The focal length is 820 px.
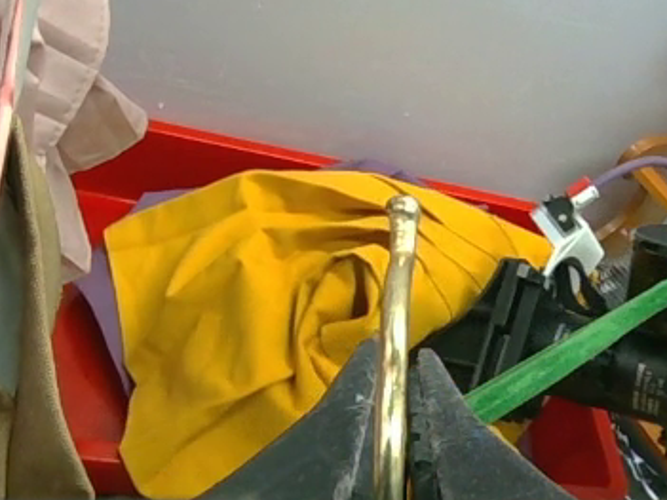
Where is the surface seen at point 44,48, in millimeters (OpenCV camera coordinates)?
(-99, -70, 296)

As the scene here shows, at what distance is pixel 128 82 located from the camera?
2.090ft

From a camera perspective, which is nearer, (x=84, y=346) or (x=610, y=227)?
(x=84, y=346)

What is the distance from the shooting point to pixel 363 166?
0.71 meters

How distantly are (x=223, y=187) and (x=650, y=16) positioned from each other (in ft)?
1.20

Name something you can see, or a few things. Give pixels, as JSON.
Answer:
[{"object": "brass rod", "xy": [392, 297]}]

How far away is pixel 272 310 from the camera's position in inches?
20.39

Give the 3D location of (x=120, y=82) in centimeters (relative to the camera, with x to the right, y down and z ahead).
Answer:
(-15.8, -12.5, 63.6)

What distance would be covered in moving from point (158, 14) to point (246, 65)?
0.07m

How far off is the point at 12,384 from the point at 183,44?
0.43m

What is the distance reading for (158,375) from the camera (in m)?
0.53

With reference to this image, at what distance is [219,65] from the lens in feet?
2.08

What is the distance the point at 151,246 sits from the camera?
57.6 centimetres

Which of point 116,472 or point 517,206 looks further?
point 517,206

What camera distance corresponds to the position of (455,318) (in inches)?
20.79

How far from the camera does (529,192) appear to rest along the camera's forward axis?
763mm

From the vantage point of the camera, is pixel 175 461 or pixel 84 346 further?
pixel 84 346

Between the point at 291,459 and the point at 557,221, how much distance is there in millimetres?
488
